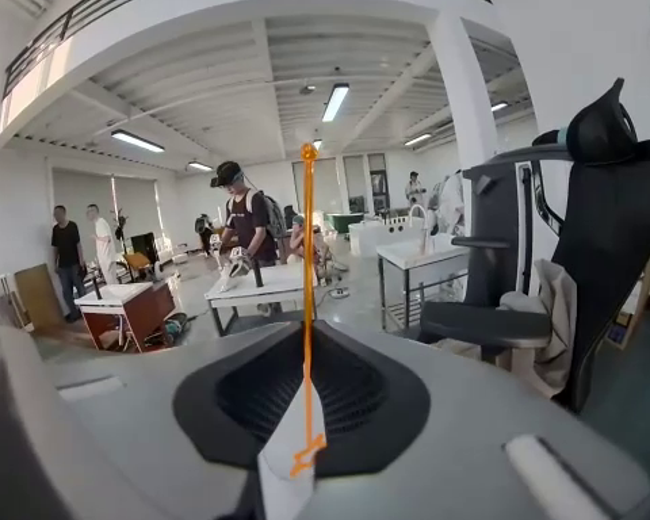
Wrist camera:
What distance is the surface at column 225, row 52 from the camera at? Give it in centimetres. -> 123.8
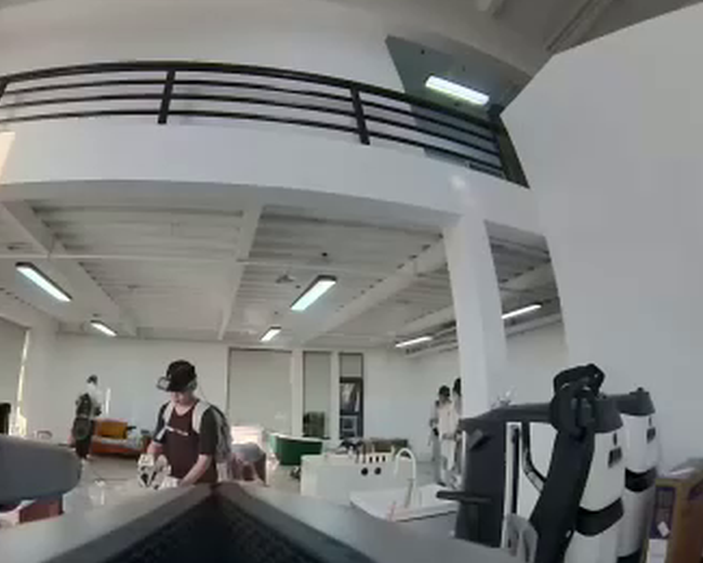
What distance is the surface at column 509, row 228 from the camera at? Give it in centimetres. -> 276.2
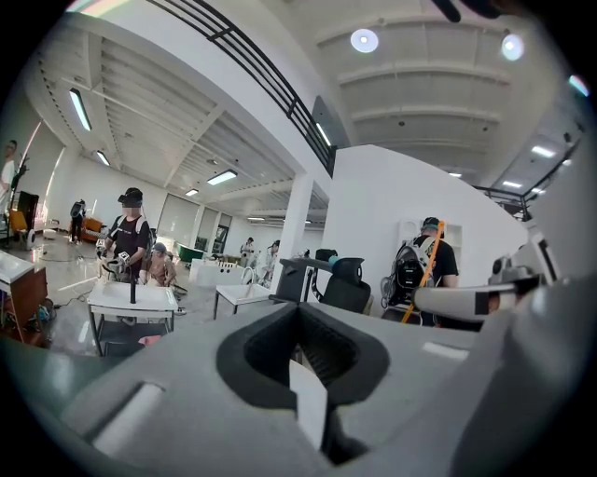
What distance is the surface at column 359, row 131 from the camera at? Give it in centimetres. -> 466.8
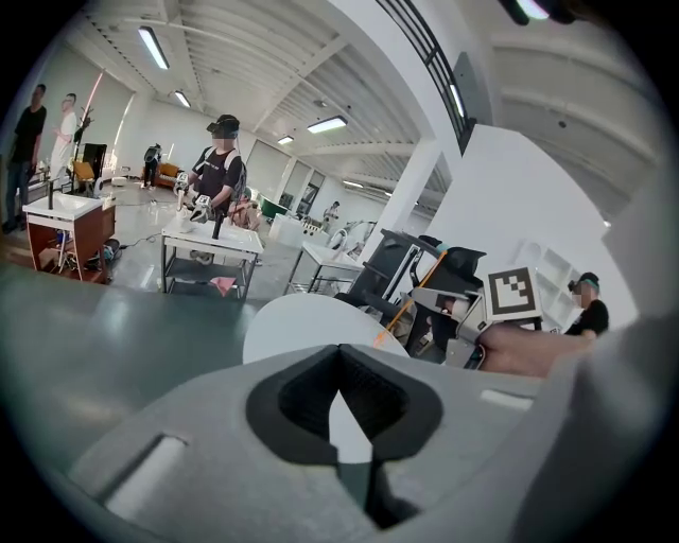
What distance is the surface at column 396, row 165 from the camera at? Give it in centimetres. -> 329.8
